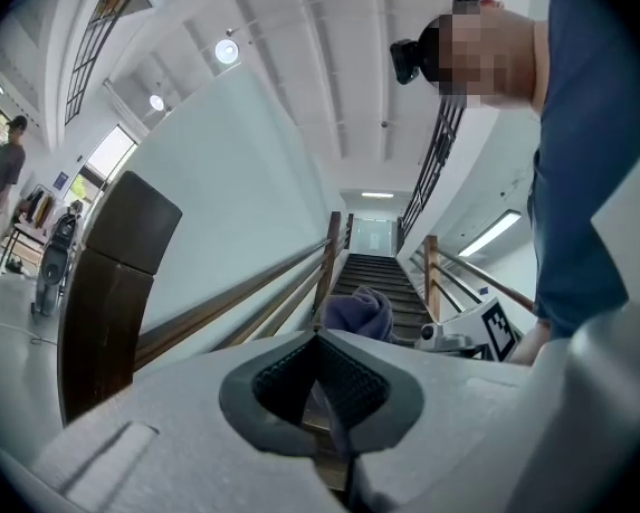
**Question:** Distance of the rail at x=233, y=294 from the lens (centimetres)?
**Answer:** Approx. 64.0 cm.

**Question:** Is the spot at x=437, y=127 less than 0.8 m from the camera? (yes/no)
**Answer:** No.

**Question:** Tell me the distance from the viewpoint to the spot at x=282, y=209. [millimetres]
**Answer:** Approx. 1051 mm.

